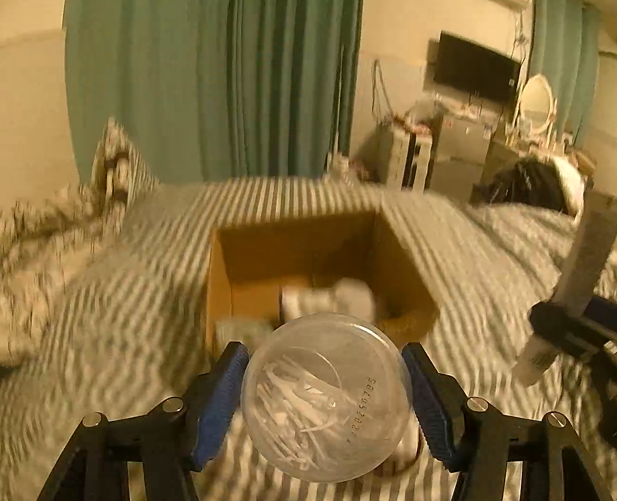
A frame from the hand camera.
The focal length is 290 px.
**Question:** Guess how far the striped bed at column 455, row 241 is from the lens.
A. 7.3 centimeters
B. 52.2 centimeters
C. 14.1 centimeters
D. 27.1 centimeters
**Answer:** B.

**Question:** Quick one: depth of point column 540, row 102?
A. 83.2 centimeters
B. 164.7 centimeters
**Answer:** B.

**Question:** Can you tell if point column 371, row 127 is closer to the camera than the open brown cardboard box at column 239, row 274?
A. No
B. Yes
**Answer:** A.

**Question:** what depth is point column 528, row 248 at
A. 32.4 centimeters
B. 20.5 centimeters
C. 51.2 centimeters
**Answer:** C.

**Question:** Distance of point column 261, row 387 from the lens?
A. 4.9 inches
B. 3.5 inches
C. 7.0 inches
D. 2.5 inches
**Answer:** B.

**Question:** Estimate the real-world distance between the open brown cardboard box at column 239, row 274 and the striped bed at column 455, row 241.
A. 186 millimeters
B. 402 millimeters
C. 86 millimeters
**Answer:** B.

